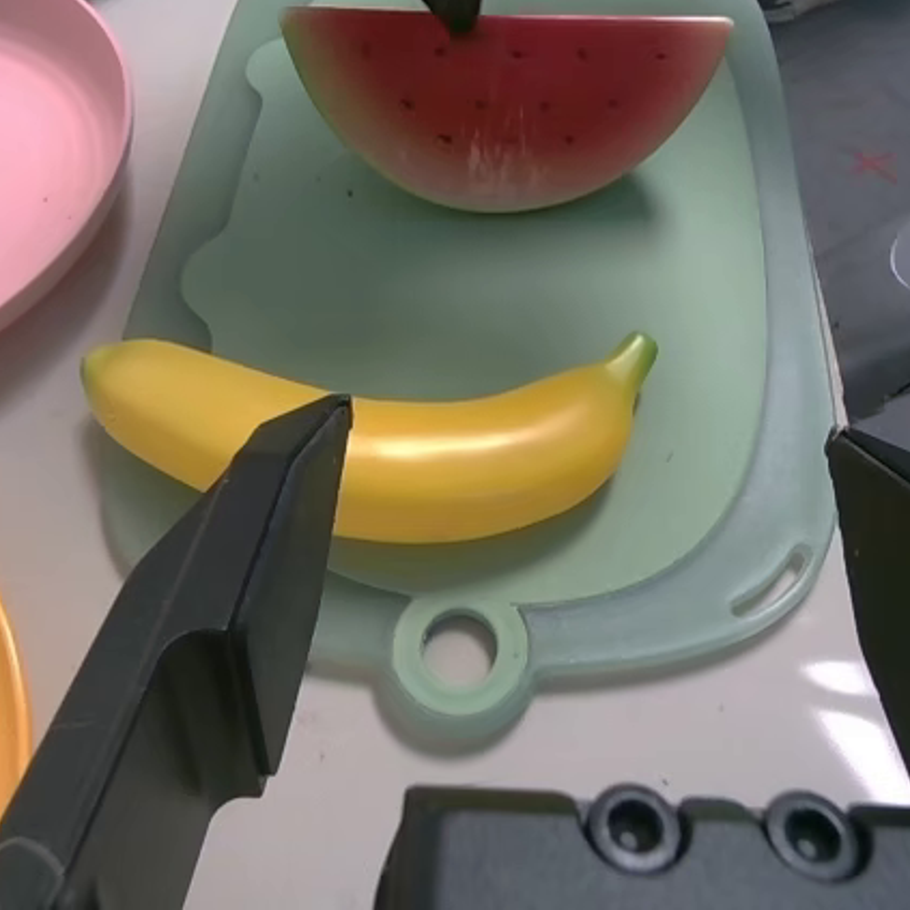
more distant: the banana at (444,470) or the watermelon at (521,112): The watermelon.
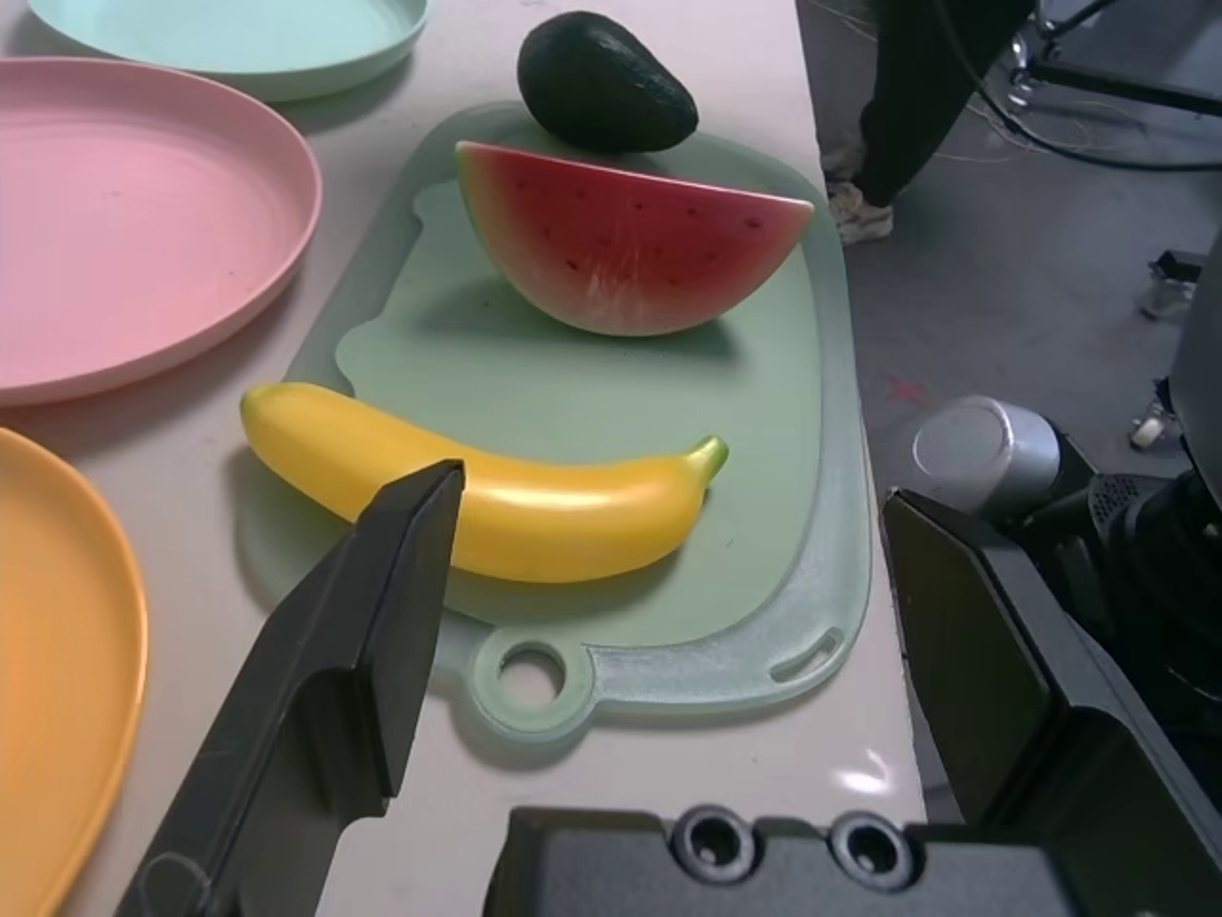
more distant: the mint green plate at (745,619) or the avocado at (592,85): The avocado.
